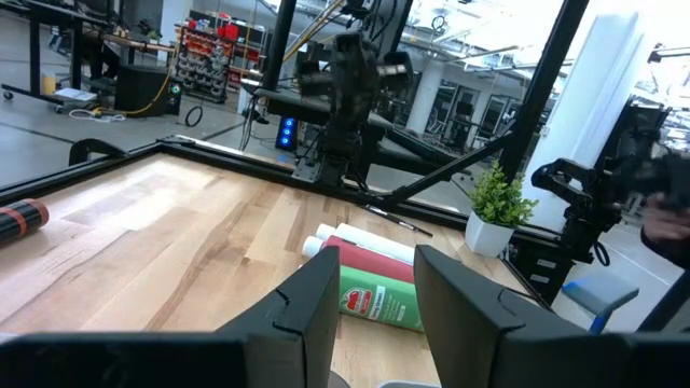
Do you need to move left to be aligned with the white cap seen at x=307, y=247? yes
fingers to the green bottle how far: roughly 0.276 m
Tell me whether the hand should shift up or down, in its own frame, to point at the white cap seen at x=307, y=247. down
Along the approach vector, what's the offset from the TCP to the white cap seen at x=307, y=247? roughly 0.319 m
